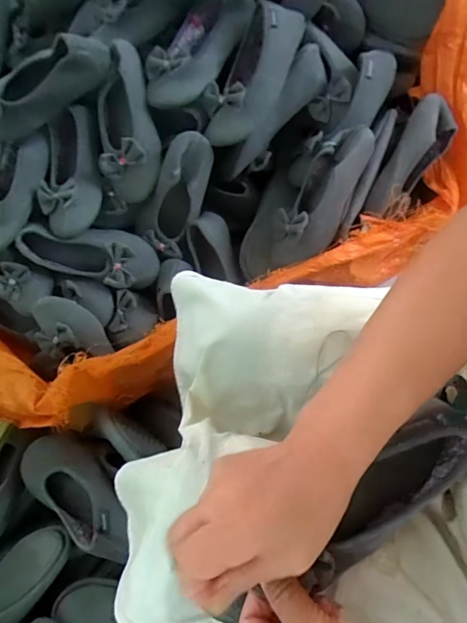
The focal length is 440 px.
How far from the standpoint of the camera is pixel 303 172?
0.76 meters

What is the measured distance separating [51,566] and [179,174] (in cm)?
59.5

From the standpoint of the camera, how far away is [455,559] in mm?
343

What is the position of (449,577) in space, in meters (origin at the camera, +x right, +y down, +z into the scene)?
(0.167, 0.205, 0.336)

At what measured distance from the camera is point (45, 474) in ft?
2.14

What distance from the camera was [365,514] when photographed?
0.35 m

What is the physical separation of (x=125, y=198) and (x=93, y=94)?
0.597 ft

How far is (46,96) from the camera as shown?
0.72 metres

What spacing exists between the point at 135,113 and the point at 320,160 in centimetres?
29.8

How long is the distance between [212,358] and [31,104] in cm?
58.4

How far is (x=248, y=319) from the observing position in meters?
0.44

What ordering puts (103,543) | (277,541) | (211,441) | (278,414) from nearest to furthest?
(277,541) → (211,441) → (278,414) → (103,543)

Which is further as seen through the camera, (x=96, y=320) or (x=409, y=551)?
(x=96, y=320)

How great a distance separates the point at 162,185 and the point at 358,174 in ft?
1.01

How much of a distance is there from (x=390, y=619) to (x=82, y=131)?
0.76 meters

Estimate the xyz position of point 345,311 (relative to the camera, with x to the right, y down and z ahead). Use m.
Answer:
(0.110, 0.000, 0.433)

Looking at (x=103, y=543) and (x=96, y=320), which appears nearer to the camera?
(x=103, y=543)

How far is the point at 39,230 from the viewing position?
2.363ft

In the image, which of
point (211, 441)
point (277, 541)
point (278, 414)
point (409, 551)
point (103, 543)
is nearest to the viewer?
point (277, 541)

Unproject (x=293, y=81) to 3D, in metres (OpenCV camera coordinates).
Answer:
(0.100, -0.381, 0.726)

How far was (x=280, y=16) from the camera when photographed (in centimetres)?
70.1

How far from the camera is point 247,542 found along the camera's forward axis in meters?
0.25

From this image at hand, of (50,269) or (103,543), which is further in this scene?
(50,269)
